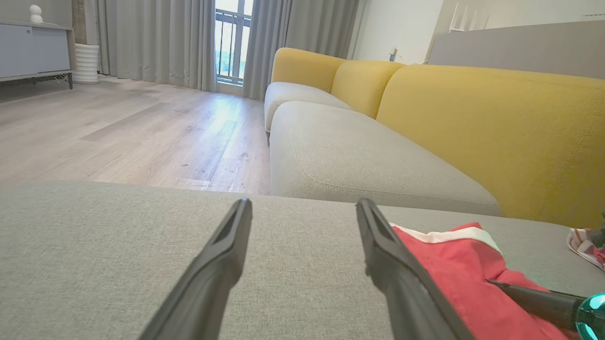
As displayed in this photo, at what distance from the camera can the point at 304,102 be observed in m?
1.49

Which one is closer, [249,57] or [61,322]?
[61,322]

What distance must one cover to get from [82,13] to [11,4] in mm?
558

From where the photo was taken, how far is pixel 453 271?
8.73 inches

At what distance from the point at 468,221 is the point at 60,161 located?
1456 mm

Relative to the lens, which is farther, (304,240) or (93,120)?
(93,120)

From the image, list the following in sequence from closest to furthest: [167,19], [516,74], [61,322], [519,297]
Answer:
[61,322]
[519,297]
[516,74]
[167,19]

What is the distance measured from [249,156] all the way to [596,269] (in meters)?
1.43

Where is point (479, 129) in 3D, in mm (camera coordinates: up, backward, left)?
(129, -851, -564)

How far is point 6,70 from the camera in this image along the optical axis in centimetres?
160.3

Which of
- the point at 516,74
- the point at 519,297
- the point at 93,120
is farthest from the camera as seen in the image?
the point at 93,120

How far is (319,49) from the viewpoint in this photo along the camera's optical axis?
3442mm

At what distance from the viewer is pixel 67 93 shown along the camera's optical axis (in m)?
2.13

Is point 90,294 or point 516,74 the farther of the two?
point 516,74

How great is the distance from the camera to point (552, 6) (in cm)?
124.7

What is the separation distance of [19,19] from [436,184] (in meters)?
3.12

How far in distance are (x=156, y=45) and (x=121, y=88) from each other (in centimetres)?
87.9

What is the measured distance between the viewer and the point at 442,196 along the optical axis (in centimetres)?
63.0

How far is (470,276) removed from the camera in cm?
22.7

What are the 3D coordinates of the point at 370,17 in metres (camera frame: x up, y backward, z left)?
(1.584, -2.842, -0.708)

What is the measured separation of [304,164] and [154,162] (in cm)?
94.2

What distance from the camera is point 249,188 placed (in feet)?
3.95

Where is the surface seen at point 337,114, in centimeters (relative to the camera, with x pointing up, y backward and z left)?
(25.0, -123.4, -15.8)
